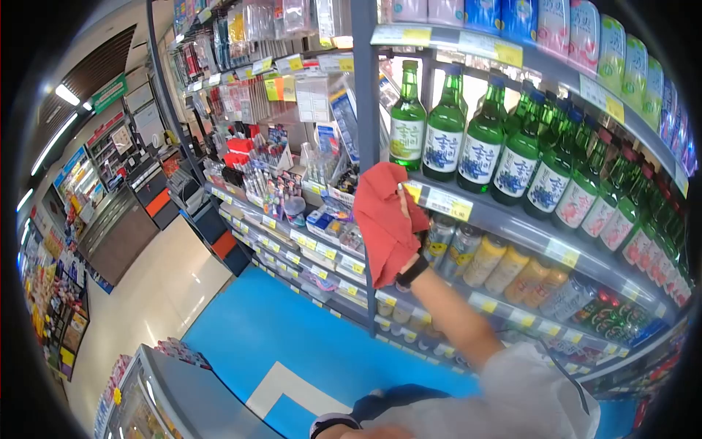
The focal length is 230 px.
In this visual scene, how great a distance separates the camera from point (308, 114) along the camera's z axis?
1.738 ft

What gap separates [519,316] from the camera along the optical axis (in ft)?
1.58

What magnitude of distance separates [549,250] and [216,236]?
1.84m

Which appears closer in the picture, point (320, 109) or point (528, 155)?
point (528, 155)

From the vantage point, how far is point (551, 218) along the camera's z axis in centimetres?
30.8

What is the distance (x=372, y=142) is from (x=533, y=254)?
421 millimetres

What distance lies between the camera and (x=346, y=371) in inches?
54.65

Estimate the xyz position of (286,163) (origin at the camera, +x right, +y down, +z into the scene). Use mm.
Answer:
(-327, -276, 909)

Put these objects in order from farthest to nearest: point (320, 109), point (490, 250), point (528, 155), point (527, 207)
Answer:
point (320, 109) > point (490, 250) > point (527, 207) > point (528, 155)

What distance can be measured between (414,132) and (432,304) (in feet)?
0.99

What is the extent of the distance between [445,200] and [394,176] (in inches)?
3.98

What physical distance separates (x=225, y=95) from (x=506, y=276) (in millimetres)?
1129

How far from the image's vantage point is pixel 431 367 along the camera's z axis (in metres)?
1.23

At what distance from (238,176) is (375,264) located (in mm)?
792

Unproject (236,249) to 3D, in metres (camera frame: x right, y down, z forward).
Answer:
(-1.041, 0.190, 1.658)

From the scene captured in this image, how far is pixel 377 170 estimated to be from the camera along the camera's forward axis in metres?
0.40

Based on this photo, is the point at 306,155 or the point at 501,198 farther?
the point at 306,155

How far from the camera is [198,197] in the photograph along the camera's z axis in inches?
46.28

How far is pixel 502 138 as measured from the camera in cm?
29.1

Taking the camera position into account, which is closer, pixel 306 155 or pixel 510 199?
pixel 510 199

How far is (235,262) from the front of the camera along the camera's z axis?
1.70 metres

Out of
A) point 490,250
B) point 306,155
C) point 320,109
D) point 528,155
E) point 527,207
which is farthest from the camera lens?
point 306,155

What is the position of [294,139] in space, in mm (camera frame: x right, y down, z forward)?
(-379, -493, 1161)
